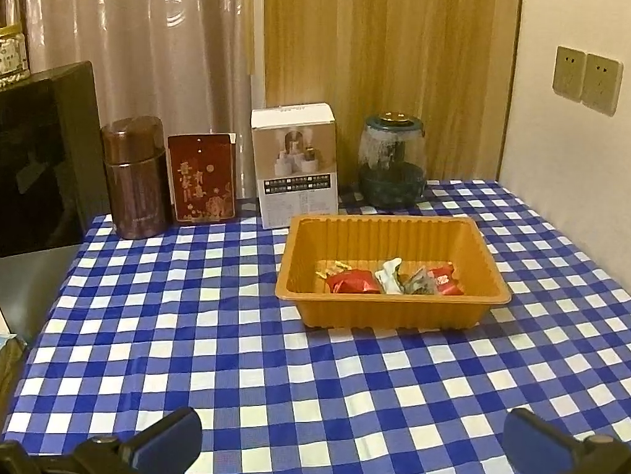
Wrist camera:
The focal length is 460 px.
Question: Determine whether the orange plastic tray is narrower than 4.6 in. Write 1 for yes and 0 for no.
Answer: 0

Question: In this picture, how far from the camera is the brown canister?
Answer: about 26.0 in

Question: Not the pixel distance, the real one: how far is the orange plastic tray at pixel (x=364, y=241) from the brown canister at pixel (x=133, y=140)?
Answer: about 16.2 in

